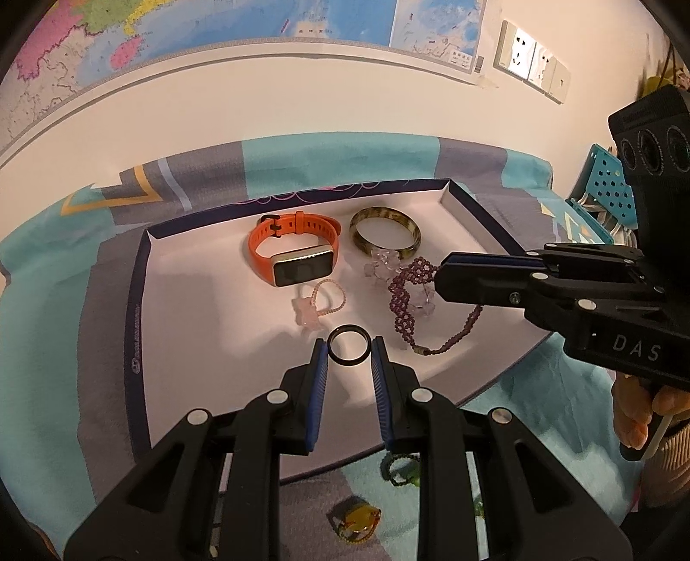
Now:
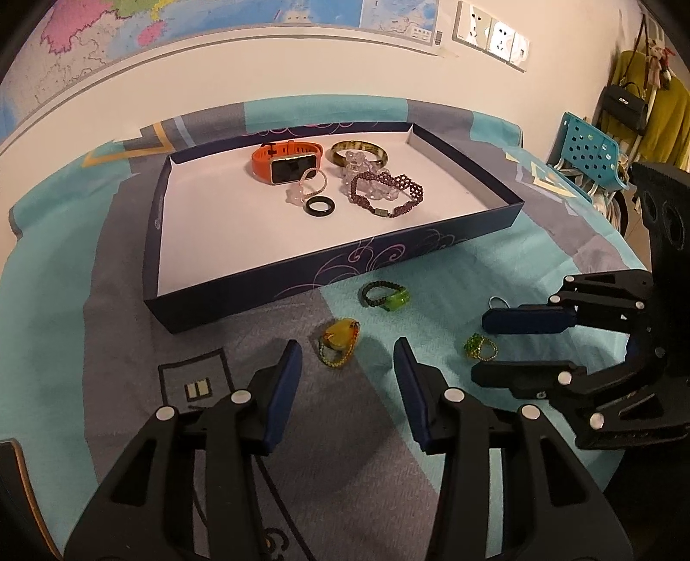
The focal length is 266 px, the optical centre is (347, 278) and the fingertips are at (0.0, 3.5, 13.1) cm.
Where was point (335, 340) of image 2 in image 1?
[354, 528]
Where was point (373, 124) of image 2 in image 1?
[403, 184]
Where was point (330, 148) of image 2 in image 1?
[350, 223]
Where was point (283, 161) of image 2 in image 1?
[290, 261]
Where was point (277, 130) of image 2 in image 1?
[282, 196]
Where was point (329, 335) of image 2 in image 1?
[349, 523]
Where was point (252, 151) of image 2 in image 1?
[249, 227]
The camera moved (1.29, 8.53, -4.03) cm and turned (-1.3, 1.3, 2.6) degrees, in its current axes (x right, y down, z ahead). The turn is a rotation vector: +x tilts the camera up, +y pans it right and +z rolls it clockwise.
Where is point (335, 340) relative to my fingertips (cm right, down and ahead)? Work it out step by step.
Same point in image 1: (354, 528)
Lens distortion: too large to triangulate
Estimated depth ≈ 12.7 cm
Right of the camera = (x - centre x) × depth / focal length = (335 - 347) × 12.7 / 266 = -0.6 cm
Down from the camera = (y - centre y) × depth / focal length = (340 - 278) × 12.7 / 266 = 3.0 cm
Offset = (right, down, depth) - fingertips = (-0.6, 3.0, 12.7) - (0.0, 3.5, 13.1) = (-0.6, -0.5, -0.4) cm
Would closing now pinch that exact spot? yes
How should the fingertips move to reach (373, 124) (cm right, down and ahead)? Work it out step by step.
Same point in image 1: (403, 184)
Lens distortion: too large to triangulate
Estimated depth ≈ 27.9 cm
Right of the camera ≈ 3.1 cm
Down from the camera ≈ -18.3 cm
Offset = (right, down, depth) - fingertips = (3.1, -18.3, 27.9) - (0.0, 3.5, 13.1) = (3.1, -21.8, 14.8) cm
Would closing now pinch that exact spot? no
